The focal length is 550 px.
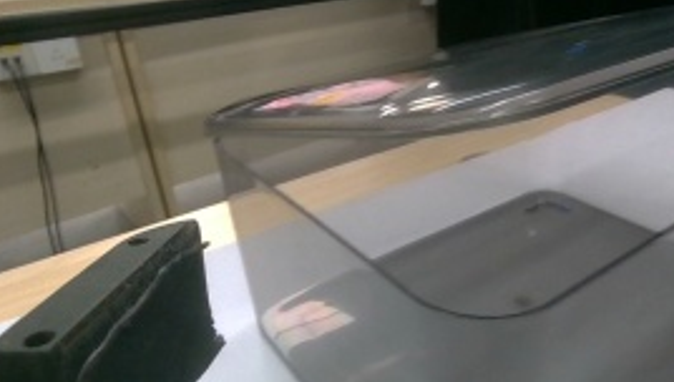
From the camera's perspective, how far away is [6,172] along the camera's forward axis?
1.254 m

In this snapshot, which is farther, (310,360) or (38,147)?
(38,147)

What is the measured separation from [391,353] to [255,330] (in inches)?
5.28

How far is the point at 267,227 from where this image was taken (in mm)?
195

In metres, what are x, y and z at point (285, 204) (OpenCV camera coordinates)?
(-0.015, 0.004, 0.172)

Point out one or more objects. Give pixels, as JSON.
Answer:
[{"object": "lid", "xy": [516, 64]}]

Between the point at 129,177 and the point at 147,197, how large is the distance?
7.4 centimetres

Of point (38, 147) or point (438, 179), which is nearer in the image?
point (438, 179)

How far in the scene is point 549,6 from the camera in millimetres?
1362

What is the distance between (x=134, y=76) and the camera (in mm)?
1340

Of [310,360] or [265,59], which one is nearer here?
[310,360]

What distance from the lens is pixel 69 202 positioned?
1.348 m

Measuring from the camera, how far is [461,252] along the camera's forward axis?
1.003ft

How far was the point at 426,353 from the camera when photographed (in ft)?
0.420

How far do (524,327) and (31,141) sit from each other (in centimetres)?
134.7

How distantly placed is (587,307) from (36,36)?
975 millimetres

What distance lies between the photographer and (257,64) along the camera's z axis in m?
1.503

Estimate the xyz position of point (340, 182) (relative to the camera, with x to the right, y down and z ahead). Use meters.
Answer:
(0.003, -0.004, 0.285)
